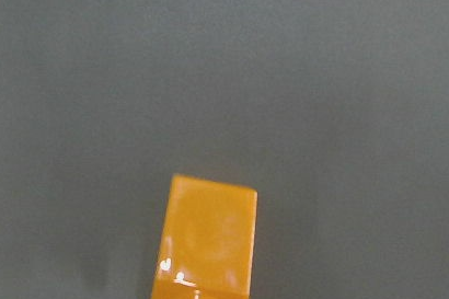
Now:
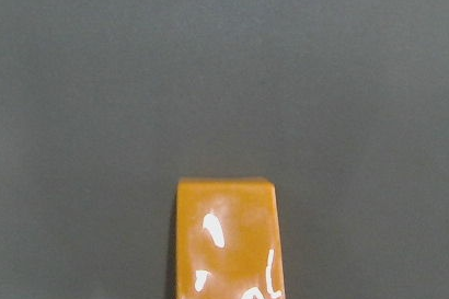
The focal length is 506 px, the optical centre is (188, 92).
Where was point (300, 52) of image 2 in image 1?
[249, 55]
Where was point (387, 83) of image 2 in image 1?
[327, 81]
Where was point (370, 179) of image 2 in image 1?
[314, 167]
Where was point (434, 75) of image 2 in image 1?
[369, 72]
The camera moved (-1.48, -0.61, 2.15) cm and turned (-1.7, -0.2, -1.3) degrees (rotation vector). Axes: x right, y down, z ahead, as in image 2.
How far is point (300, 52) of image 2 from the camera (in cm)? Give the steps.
Match in image 1: (249, 55)
Lens distortion: small
With the camera's turn undone = (249, 55) rotated by (1.7, 0.2, 1.3) degrees = (252, 41)
Parallax in x = 252 − 300 = -48 px
Pixels from centre = 252 − 188 = 64 px
Depth = (focal length × move right − pixels from centre × move ahead) / parallax = (506 × (-1.48) − 64 × 2.15) / (-48) = (-748.88 − 137.6) / (-48) = -886.48 / (-48) = 18.5 cm
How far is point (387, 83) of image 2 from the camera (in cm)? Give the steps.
Match in image 1: (327, 81)
Lens distortion: small
With the camera's turn undone = (327, 81) rotated by (1.7, 0.2, 1.3) degrees = (329, 69)
Parallax in x = 329 − 387 = -58 px
Pixels from centre = 329 − 188 = 141 px
Depth = (focal length × move right − pixels from centre × move ahead) / parallax = (506 × (-1.48) − 141 × 2.15) / (-58) = (-748.88 − 303.15) / (-58) = -1052.03 / (-58) = 18.1 cm
